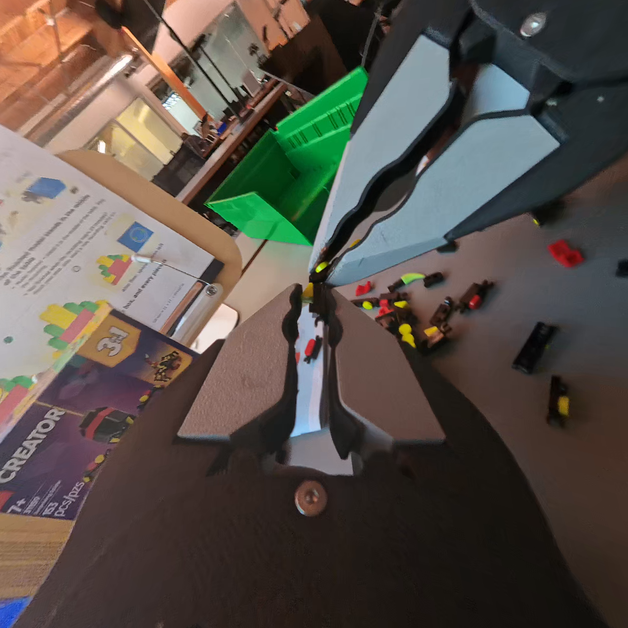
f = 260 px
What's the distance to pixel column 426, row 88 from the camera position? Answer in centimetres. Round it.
About 10 cm
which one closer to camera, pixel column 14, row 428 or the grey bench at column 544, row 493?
The grey bench at column 544, row 493
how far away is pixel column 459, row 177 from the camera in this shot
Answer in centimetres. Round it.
About 10 cm
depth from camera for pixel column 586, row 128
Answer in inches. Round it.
About 3 in
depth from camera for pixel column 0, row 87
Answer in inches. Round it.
About 159 in
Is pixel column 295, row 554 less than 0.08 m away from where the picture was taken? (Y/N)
Y
